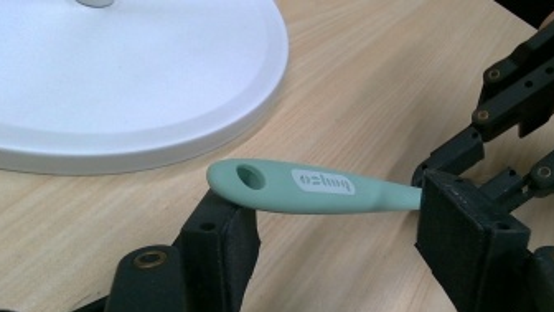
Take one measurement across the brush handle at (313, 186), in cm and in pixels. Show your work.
Real size ≈ 1.3 cm
Endpoints: (311, 214), (316, 168)
Size in pixels = √((316 - 311)² + (214 - 168)²) = 46 px
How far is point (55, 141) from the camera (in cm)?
13.4
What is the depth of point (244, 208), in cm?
8.7
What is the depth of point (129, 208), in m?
0.14
